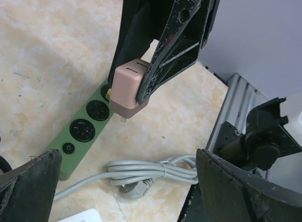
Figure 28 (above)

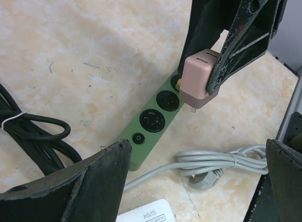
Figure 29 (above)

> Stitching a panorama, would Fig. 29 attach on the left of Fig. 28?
Yes
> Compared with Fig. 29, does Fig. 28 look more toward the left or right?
Right
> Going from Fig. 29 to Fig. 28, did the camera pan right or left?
Right
